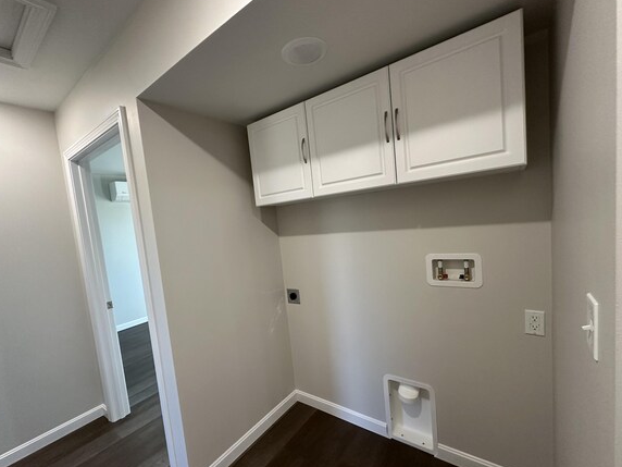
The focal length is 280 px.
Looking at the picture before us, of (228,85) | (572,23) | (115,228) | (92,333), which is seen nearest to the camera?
(572,23)

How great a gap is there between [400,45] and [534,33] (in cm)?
56

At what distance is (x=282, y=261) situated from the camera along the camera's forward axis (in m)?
2.17

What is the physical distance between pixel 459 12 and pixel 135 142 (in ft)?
5.03

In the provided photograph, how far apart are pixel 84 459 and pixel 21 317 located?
106cm

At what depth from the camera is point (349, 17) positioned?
1074 mm

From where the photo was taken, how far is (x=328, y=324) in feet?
6.48

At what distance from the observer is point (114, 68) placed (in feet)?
4.79

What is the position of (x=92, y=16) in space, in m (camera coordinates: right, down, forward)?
(-1.00, -0.99, 1.27)

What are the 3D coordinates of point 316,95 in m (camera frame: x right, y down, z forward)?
(0.03, -0.79, 1.64)

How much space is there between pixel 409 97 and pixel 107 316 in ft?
8.37

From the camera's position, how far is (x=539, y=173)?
1252 millimetres

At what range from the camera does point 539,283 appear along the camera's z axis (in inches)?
50.6

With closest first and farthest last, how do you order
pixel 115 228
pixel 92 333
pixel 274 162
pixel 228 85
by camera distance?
pixel 228 85
pixel 274 162
pixel 92 333
pixel 115 228

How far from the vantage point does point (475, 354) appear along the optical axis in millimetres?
1453

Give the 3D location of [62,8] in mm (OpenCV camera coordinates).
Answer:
(-1079, -971, 1201)

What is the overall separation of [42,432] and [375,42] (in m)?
3.24

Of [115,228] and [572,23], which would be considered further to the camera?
[115,228]

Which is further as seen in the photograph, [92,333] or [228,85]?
[92,333]

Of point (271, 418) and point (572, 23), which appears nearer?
point (572, 23)

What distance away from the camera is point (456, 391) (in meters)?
1.53

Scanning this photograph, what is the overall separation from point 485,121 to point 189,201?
147 cm

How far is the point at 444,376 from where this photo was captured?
5.11 feet
